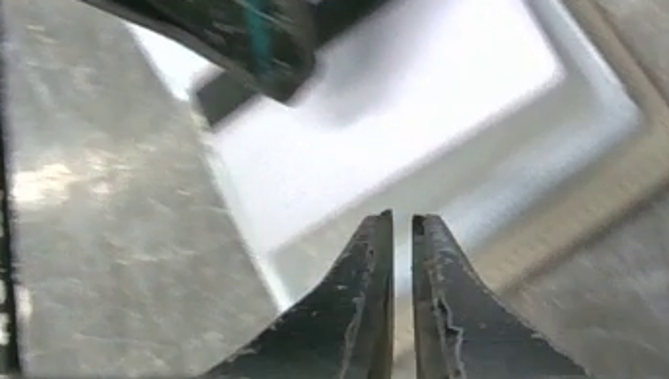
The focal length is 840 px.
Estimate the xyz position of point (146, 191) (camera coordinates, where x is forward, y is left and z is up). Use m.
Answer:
(0.244, 0.052, 0.000)

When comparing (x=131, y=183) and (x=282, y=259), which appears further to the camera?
(x=131, y=183)

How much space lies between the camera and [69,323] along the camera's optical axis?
255mm

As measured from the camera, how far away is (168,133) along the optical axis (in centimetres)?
24.2

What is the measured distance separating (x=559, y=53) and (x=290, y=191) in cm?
7.1

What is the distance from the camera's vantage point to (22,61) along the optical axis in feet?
0.89

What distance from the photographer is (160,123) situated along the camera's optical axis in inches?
9.57

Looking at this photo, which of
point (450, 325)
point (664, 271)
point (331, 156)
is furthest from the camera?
point (331, 156)

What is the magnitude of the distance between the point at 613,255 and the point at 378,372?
0.340 feet

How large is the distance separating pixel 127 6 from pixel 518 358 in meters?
0.12

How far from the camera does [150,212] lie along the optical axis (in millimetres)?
243

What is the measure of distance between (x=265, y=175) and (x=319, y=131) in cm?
1.8

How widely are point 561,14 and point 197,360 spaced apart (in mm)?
131

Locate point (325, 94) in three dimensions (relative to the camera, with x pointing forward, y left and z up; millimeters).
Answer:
(201, 2, 23)

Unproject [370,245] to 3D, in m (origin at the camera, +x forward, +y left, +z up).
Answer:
(0.124, -0.006, -0.008)

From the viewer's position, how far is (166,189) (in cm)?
24.1

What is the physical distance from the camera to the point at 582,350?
182mm

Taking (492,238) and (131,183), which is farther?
(131,183)

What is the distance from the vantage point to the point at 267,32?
173 mm

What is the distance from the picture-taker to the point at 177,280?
0.24 metres

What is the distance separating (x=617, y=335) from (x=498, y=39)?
0.226 feet

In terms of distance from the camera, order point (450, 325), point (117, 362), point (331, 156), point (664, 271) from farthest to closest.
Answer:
point (117, 362) → point (331, 156) → point (664, 271) → point (450, 325)
